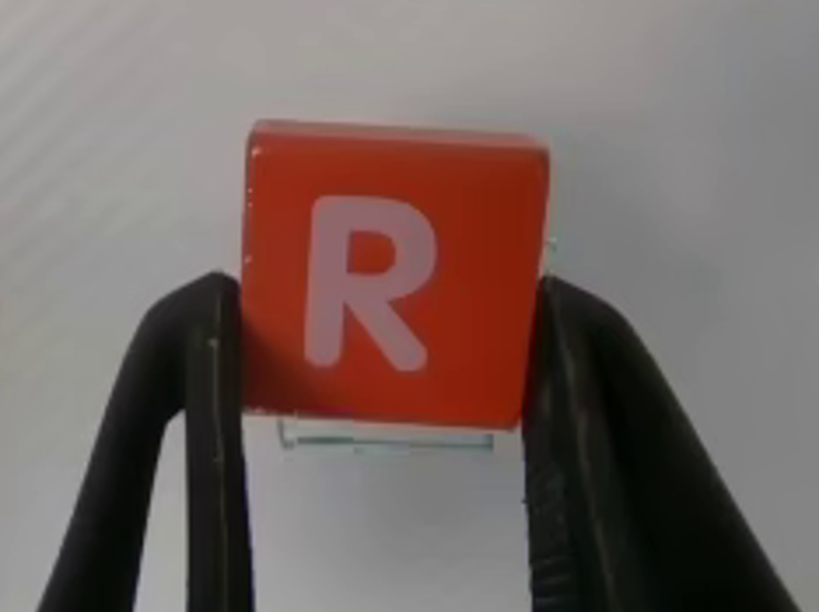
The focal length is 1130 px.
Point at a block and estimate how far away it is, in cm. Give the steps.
Position in the image: (393, 211)
Opposite edges: (244, 266), (534, 283)
Size in pixels = √((534 − 244)² + (283 − 266)²) = 290 px
Physical size ≈ 2.9 cm
Depth = focal length × physical size ÷ size in pixels = 1130 × 2.9 ÷ 290 = 11.3 cm
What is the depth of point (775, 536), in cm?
20.3
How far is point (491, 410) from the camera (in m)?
0.115
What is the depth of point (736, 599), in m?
0.084
